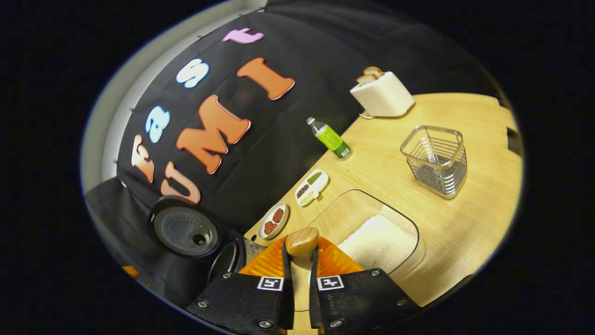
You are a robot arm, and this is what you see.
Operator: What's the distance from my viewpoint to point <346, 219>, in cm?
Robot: Roughly 32.8 cm.
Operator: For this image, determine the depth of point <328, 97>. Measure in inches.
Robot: Depth: 27.7 in.
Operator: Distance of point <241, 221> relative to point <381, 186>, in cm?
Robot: ~87.0 cm
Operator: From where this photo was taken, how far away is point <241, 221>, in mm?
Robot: 874 mm or so.
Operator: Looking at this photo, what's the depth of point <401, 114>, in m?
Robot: Looks like 0.373 m.
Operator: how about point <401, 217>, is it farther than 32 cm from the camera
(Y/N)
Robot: N.
